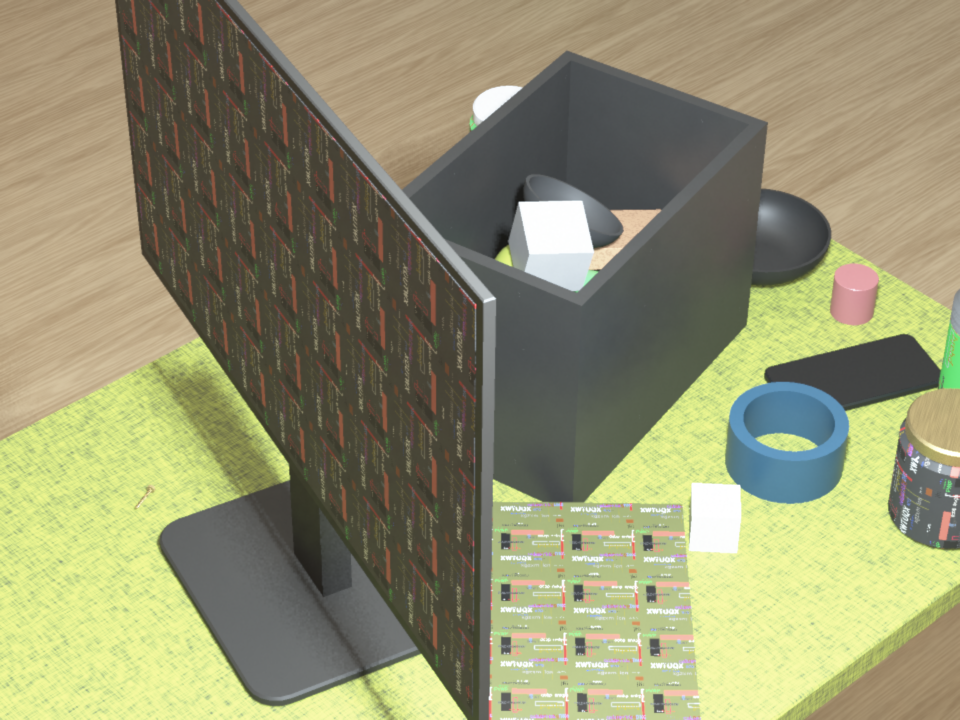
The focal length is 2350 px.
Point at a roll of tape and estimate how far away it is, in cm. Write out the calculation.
Pixel: (782, 466)
Edges: (727, 434), (845, 451)
Size in the image = √((845 − 727)² + (451 − 434)²) = 119 px
True size ≈ 9.7 cm
Distance from the camera = focal length × true size ÷ size in the image = 2350 × 9.7 ÷ 119 = 191.6 cm
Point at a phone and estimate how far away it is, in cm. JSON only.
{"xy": [864, 371], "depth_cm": 206.4}
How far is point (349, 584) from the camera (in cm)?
185.0
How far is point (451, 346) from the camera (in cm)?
140.6
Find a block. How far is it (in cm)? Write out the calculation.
Pixel: (714, 518)
Edges: (713, 551), (716, 484)
Size in the image = √((716 − 713)² + (551 − 484)²) = 67 px
True size ≈ 5.4 cm
Distance from the camera = focal length × true size ÷ size in the image = 2350 × 5.4 ÷ 67 = 189.4 cm
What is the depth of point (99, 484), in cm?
195.6
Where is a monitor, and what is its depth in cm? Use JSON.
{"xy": [316, 367], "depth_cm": 165.1}
